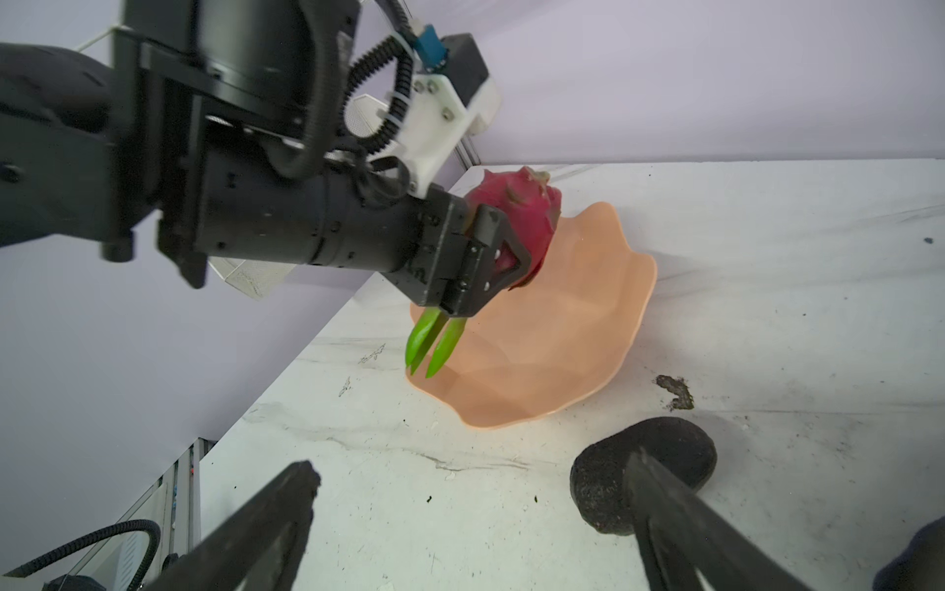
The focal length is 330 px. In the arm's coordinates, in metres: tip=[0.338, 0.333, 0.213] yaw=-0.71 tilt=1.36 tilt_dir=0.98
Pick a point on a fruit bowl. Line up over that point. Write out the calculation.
Fruit bowl: pixel (563, 338)
Going straight down, the gripper lands: below the picture
Gap right in the picture ≈ 0.014 m
Gap up in the picture ≈ 0.193 m
Picture right, in the arm's axes = (cos(yaw), sin(yaw)) = (cos(-0.71), sin(-0.71)) = (0.758, -0.652)
Picture up, in the arm's axes = (-sin(yaw), cos(yaw)) = (0.652, 0.758)
Move = gap right · picture right + gap up · picture up = 0.014 · (0.758, -0.652) + 0.193 · (0.652, 0.758) = (0.136, 0.137) m
Target = tip + move = (0.338, 0.333) + (0.136, 0.137) = (0.474, 0.470) m
Distance to move = √(0.136² + 0.137²) = 0.193 m
Lined up before the move (within 0.02 m)? 0.193 ≥ 0.02, so no
